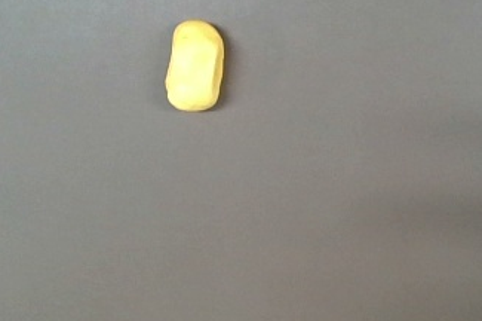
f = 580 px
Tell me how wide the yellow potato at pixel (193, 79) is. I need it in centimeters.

5.2 centimeters

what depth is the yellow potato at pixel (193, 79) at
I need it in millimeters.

576 millimeters

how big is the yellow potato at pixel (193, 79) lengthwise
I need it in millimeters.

91 millimeters

